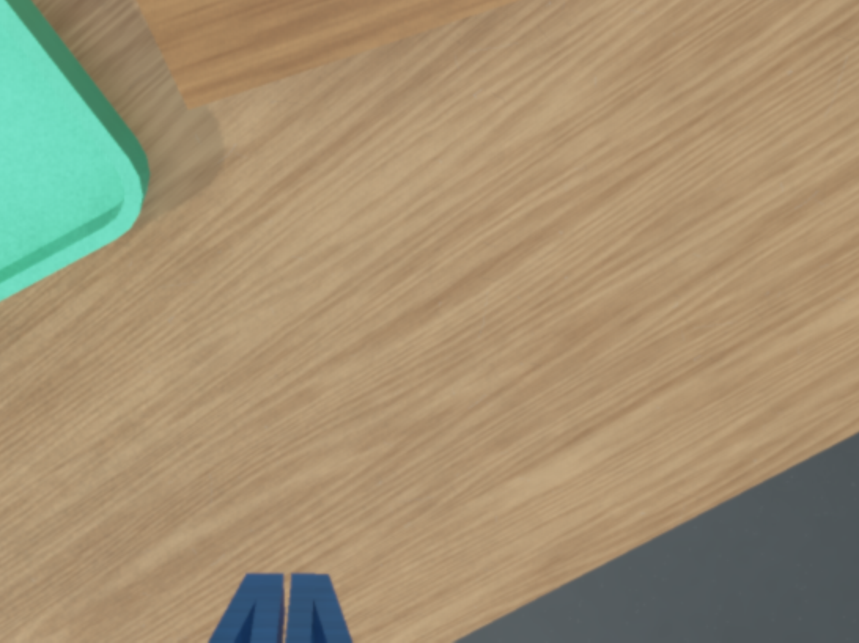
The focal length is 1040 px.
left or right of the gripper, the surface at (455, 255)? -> right
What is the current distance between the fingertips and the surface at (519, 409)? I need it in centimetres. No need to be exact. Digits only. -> 42
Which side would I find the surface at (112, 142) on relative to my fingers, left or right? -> left
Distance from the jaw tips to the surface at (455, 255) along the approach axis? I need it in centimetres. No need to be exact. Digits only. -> 33
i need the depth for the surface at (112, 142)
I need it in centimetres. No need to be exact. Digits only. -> 43
